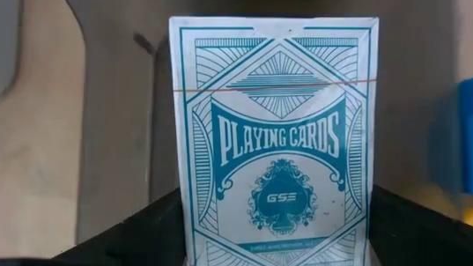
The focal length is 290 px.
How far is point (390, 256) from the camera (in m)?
0.086
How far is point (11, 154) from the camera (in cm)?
18.0
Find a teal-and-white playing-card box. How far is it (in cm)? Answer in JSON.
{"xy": [274, 151], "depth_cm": 8.8}
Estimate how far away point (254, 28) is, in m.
0.082
